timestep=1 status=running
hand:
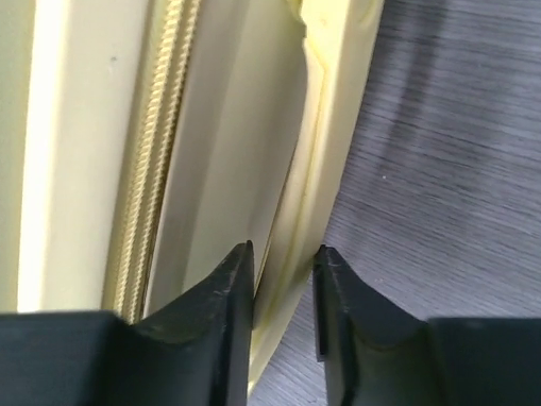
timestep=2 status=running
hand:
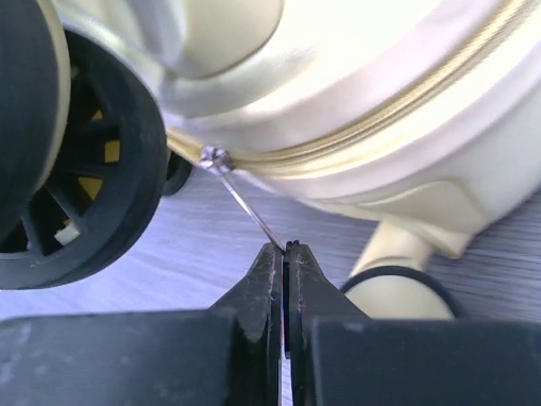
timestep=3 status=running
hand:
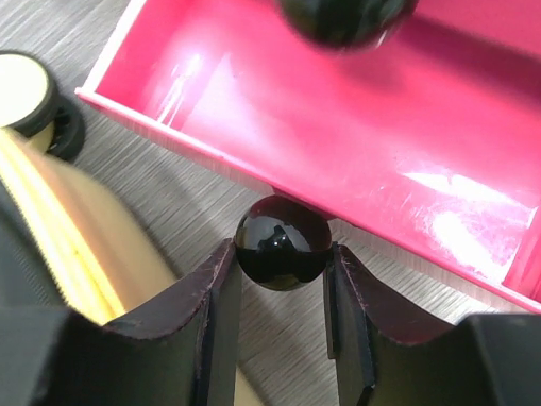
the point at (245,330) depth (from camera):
227 millimeters
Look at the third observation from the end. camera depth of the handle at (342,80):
109 millimeters
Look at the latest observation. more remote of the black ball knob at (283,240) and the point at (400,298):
the black ball knob at (283,240)
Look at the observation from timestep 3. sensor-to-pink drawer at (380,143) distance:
156 millimeters
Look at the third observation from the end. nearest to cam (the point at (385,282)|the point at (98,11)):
the point at (98,11)
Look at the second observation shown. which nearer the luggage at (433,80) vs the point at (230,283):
the luggage at (433,80)
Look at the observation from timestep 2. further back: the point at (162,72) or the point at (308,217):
the point at (308,217)
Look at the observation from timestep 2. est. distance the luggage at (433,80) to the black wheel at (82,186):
83 millimeters
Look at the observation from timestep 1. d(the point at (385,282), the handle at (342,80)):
114 millimeters
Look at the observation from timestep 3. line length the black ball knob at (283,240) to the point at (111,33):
227 millimeters
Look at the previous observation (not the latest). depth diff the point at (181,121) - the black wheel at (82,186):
30 millimeters
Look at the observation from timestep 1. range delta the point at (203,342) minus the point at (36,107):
-37 millimeters
